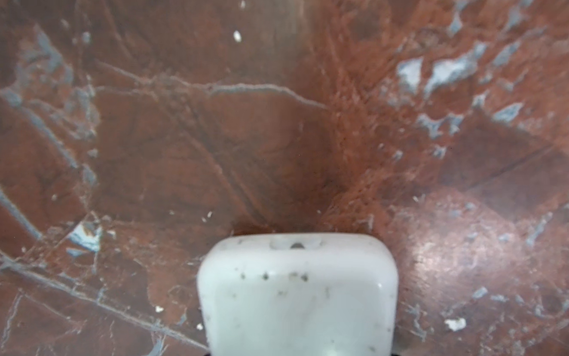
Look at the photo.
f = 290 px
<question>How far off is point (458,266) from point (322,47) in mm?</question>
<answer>~69 millimeters</answer>
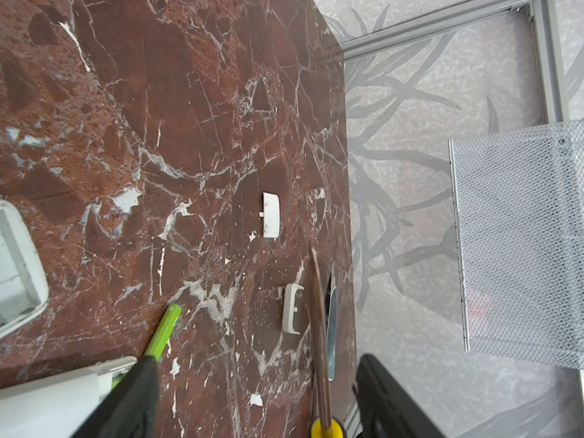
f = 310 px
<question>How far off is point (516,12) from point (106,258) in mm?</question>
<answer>~811 millimeters</answer>
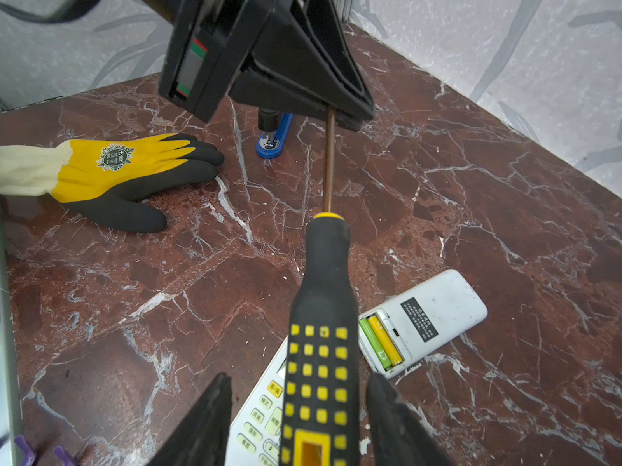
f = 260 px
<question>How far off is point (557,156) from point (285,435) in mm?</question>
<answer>~598 millimeters</answer>
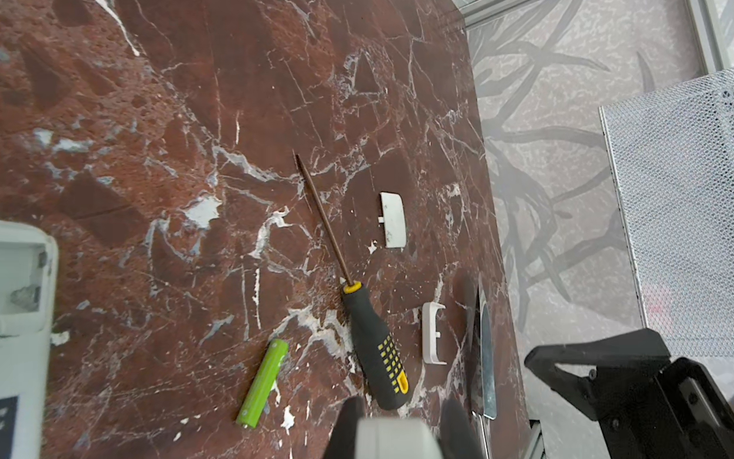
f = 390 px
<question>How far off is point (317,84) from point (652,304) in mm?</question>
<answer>~554 millimeters</answer>
